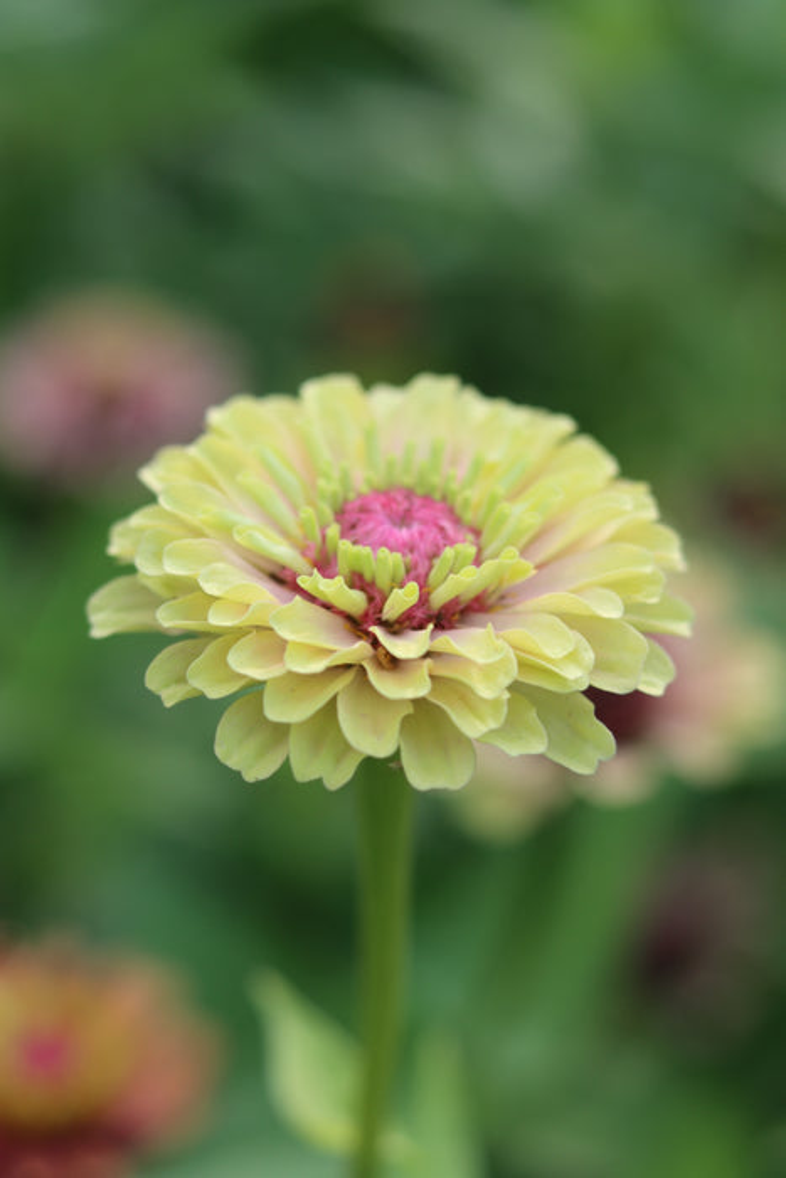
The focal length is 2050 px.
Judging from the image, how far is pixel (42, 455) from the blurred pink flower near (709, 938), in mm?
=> They're about 172 millimeters apart.
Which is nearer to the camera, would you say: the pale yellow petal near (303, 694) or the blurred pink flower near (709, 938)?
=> Should be the pale yellow petal.
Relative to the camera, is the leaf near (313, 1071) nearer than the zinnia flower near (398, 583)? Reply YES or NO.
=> NO
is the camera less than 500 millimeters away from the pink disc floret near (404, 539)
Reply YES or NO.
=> YES
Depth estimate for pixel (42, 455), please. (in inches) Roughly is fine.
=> Approximately 17 inches.
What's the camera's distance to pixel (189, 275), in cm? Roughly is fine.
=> That's 53 centimeters.
